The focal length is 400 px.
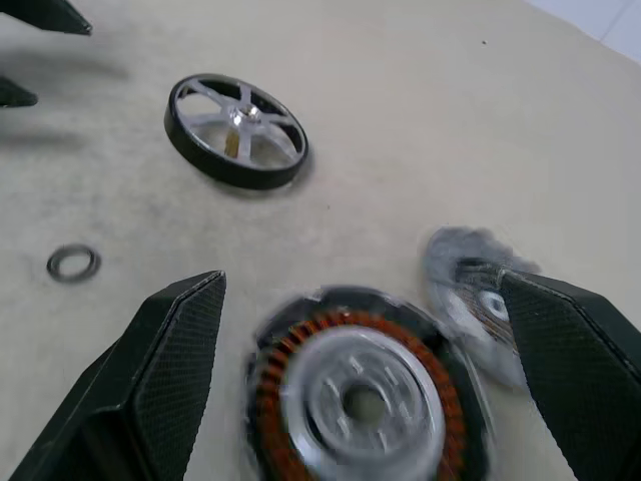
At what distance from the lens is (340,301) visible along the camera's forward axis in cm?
16.2

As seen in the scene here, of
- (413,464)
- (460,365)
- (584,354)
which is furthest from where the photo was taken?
(460,365)

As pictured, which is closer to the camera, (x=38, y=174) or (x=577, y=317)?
(x=577, y=317)

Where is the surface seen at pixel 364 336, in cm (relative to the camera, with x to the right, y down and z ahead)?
(1.8, 3.5, 14.5)

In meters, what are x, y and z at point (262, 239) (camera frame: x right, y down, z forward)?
(-0.027, 0.000, 0.204)

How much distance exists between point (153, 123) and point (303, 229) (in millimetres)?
120

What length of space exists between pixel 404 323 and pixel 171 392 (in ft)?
0.356

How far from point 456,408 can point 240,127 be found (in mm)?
173

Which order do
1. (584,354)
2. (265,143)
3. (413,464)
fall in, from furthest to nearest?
(265,143)
(413,464)
(584,354)

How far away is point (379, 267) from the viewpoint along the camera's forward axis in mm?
205

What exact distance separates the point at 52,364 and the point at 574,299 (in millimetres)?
167

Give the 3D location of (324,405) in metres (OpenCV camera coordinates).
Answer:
(0.003, 0.054, 0.130)

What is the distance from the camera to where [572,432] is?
7.1 cm

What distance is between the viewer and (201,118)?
218mm

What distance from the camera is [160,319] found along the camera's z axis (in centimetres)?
7.1

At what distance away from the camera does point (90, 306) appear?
163mm

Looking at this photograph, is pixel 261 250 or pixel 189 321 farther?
pixel 261 250

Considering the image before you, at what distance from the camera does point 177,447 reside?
0.069m

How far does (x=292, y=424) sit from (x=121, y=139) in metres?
0.190

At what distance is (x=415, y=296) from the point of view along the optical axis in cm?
19.6

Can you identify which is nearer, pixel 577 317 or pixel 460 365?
pixel 577 317

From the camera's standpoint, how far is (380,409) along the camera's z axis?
0.136 meters

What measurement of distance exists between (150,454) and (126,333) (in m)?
0.020
